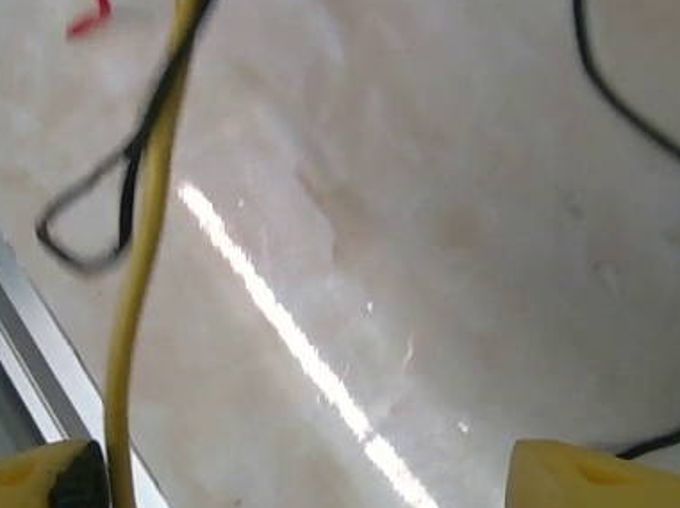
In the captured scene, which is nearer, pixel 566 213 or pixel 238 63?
pixel 566 213

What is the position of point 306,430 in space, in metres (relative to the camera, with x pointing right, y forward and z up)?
(-0.008, 0.170, -0.042)

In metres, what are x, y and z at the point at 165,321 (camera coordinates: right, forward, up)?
(-0.046, 0.183, -0.018)

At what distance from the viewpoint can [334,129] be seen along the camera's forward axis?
0.542ft

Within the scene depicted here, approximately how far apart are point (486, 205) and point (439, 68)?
3.2cm

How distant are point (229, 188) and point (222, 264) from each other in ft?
0.064

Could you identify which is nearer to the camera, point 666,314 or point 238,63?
point 666,314

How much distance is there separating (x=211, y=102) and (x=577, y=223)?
0.305 ft

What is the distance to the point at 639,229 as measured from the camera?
142 millimetres

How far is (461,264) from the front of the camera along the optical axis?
155 millimetres

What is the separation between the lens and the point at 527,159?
5.89 inches

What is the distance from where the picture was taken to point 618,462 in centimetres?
8.6

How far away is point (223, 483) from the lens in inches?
7.01

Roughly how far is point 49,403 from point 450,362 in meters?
0.116

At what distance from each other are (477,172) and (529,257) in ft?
0.070

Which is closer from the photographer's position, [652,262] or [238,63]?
[652,262]

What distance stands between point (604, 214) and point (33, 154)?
0.154m

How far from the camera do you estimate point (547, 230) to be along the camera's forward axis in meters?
0.149

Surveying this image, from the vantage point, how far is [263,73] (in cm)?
17.1

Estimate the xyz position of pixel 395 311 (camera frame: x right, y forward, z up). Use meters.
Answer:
(0.012, 0.161, -0.013)

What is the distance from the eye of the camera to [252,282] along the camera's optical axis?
0.174 meters
